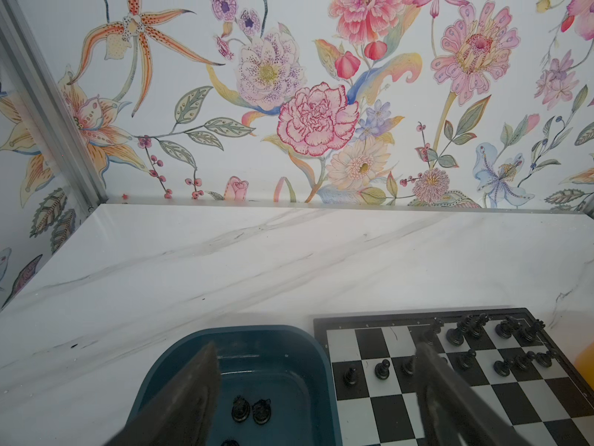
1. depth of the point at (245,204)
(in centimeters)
55.5cm
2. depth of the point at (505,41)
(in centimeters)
40.6cm
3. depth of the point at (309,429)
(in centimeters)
25.4cm
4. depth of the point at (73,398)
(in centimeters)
27.7cm
